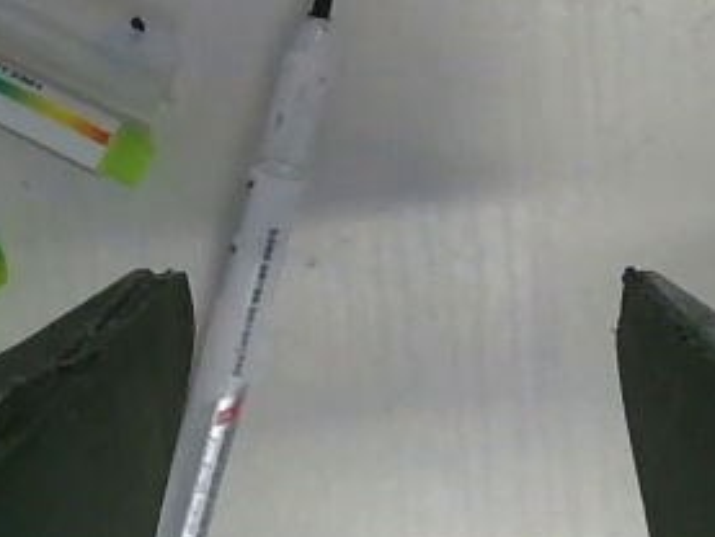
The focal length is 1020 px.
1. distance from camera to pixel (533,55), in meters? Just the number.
0.184
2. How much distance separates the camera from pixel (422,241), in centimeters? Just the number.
19.8
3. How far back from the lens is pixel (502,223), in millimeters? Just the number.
197
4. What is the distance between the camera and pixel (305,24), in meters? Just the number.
0.180
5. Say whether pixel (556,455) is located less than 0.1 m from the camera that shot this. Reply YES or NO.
NO.
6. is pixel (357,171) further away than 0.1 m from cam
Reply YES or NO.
YES.
